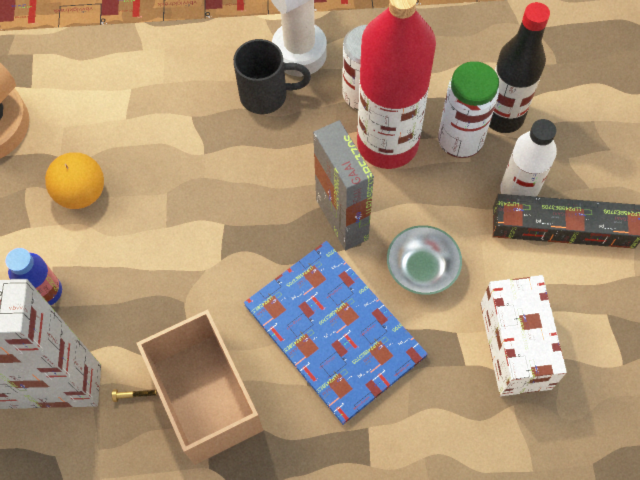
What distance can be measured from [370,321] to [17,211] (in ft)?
1.676

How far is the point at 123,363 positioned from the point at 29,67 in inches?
19.30

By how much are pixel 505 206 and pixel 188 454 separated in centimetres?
51.5

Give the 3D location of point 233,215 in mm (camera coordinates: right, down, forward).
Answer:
(-119, -34, 1217)

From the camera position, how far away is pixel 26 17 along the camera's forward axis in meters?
2.153

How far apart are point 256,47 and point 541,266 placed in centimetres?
49.5

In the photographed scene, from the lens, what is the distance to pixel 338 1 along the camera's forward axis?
2.158 metres

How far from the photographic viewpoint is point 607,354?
1.129 m

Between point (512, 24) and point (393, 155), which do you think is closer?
point (393, 155)

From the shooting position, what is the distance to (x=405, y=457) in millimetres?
1080

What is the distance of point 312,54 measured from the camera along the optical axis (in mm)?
1281

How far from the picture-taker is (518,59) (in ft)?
3.676

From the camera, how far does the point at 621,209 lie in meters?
1.168

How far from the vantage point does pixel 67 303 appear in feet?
3.833

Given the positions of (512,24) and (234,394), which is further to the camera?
(512,24)

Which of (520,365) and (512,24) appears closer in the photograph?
(520,365)

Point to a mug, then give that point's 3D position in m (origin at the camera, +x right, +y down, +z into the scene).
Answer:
(263,65), at (-0.082, -0.253, 1.284)

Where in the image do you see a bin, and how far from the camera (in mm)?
(200,387), 1116 mm

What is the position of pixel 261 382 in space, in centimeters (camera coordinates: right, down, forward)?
(-7.4, 18.0, 112.1)
